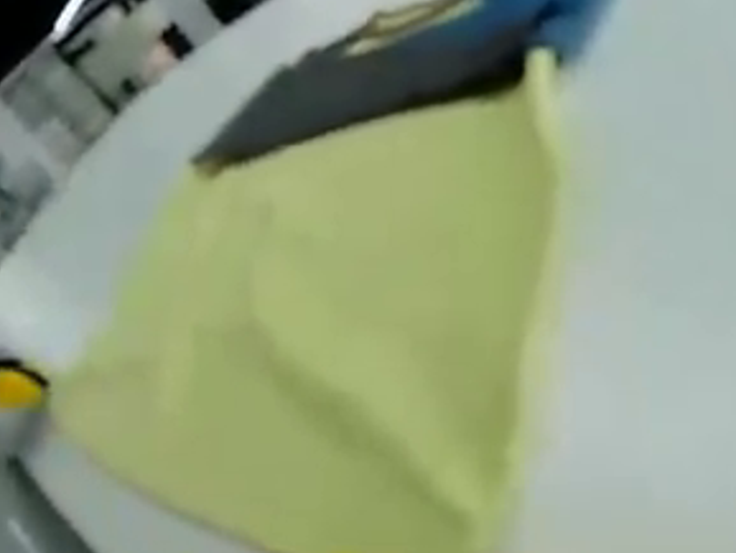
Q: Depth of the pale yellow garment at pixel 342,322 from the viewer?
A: Approx. 21cm.
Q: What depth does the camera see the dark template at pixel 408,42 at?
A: Approx. 38cm.
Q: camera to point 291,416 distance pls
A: Approx. 19cm.
